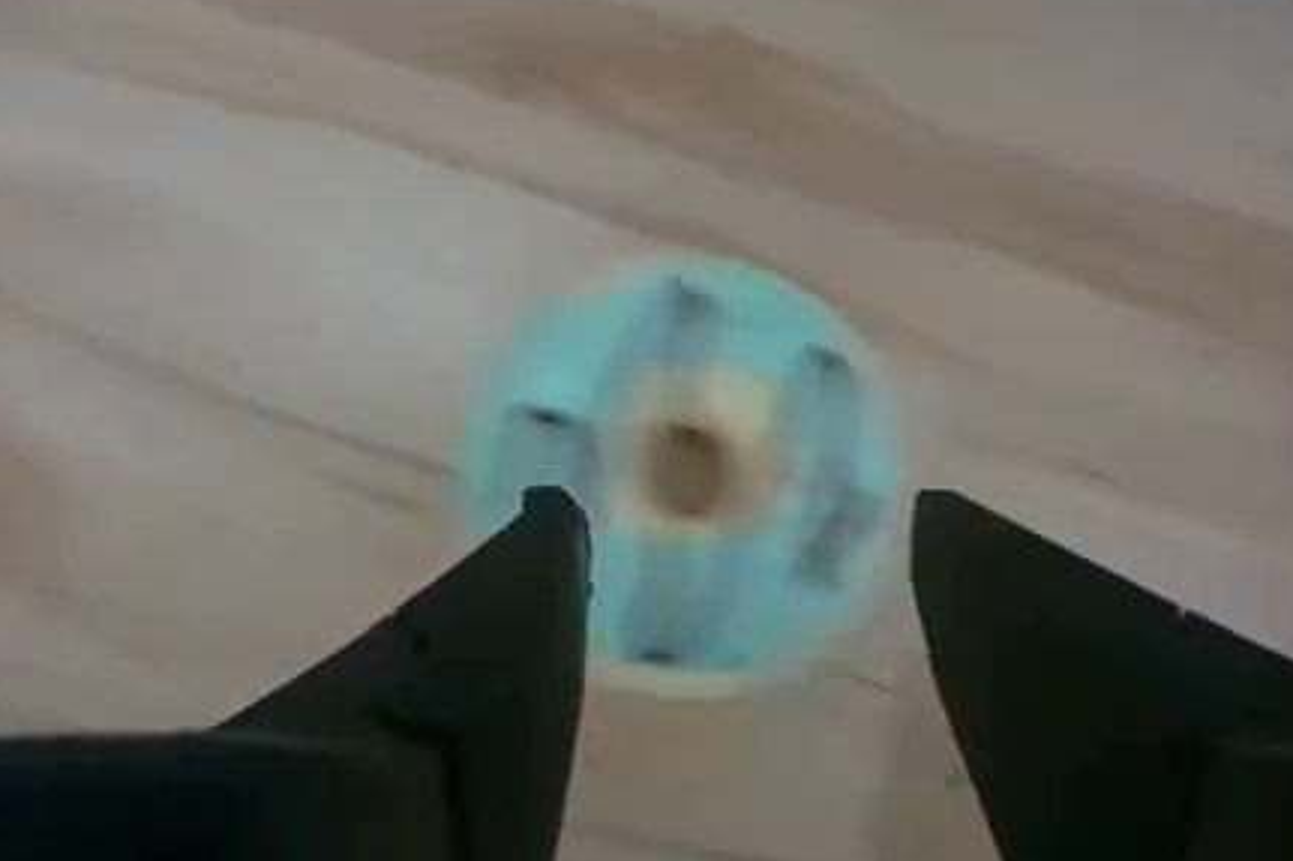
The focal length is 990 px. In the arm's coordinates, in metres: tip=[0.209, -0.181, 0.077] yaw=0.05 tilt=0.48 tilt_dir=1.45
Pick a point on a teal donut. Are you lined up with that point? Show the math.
Teal donut: at (682, 466)
Going straight down, the gripper lands at: (687, 510)
Gap right in the image: about -0.001 m
Gap up in the image: about 0.008 m
Image right, in the arm's axes = (cos(yaw), sin(yaw)) = (cos(0.05), sin(0.05)) = (0.999, 0.050)
Image up, in the arm's axes = (-sin(yaw), cos(yaw)) = (-0.050, 0.999)
Move = gap right * image right + gap up * image up = -0.001 * (0.999, 0.050) + 0.008 * (-0.050, 0.999) = (-0.001, 0.008) m
Target = tip + move = (0.209, -0.181) + (-0.001, 0.008) = (0.208, -0.173) m
Distance to move = sqrt((-0.001)^2 + 0.008^2) = 0.008 m
Lined up (within 0.02 m)? 0.008 < 0.02, so yes
